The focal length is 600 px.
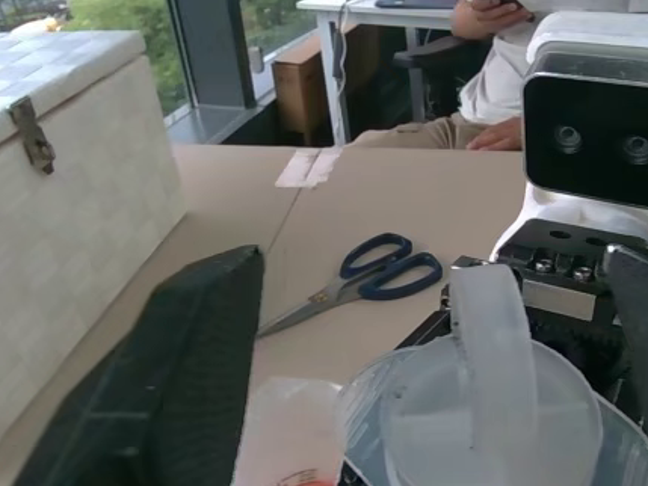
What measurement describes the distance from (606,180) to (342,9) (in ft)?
4.203

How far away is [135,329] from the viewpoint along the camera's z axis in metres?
0.074

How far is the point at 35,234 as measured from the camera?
1.385ft

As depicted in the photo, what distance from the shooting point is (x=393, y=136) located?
42.15 inches

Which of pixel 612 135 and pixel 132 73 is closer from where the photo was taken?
pixel 612 135

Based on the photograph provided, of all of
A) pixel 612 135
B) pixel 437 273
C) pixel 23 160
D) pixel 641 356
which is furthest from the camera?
pixel 437 273

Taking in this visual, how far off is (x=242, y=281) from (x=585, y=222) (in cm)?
12.6

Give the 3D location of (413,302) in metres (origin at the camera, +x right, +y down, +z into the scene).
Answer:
(0.072, 0.048, 0.475)

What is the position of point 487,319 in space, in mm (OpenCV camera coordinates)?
(27, 13, 98)

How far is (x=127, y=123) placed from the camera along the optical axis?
0.512 meters

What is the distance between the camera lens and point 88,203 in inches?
18.58

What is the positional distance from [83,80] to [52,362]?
0.684 ft

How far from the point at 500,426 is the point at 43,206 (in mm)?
403

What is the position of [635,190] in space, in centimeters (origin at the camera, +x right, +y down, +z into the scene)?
(7.9, -1.3, 14.5)

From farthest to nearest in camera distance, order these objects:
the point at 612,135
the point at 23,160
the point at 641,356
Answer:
the point at 23,160 > the point at 612,135 > the point at 641,356

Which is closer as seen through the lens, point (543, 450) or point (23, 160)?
point (543, 450)

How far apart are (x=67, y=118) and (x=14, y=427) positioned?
0.707 ft

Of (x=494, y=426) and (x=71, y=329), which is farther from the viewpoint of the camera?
(x=71, y=329)

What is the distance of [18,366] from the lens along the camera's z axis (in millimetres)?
412

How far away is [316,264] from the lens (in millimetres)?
532

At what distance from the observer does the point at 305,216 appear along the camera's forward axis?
602 mm

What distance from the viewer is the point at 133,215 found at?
534mm
